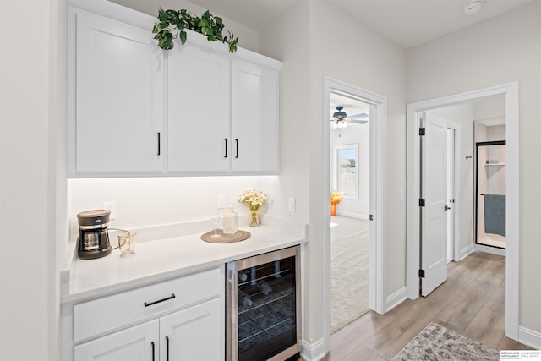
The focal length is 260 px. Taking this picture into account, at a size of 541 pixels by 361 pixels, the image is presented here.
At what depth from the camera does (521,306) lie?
2193 mm

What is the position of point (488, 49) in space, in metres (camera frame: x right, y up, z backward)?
(2.03, 1.22, -2.40)

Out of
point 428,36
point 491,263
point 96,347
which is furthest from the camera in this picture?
point 491,263

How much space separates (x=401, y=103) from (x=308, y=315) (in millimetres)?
2462

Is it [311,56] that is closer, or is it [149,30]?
[149,30]

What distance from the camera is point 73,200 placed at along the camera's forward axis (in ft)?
5.51

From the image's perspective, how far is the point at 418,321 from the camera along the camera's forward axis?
2.50 meters

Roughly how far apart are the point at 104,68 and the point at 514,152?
3.16 m

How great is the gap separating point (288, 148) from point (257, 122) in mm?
341

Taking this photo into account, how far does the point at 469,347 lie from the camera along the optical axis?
214 centimetres

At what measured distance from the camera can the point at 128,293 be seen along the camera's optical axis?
4.18 ft

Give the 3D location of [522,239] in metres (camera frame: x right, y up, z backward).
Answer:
(2.15, -0.50, -2.19)

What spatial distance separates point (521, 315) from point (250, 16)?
3.50 metres

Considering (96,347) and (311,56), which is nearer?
(96,347)

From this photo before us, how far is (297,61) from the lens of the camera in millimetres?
2084

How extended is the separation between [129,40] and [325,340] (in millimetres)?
2577

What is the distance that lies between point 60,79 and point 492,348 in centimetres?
344

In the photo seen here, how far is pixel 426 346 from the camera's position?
2.14 m

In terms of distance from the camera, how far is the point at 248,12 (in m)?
2.21

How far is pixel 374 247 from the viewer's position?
2.68m

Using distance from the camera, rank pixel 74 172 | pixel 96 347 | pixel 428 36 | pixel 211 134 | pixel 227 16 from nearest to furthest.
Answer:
pixel 96 347, pixel 74 172, pixel 211 134, pixel 227 16, pixel 428 36

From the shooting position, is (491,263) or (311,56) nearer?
(311,56)

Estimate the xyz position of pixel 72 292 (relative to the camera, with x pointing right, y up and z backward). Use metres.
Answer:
(-0.88, -0.49, -1.14)
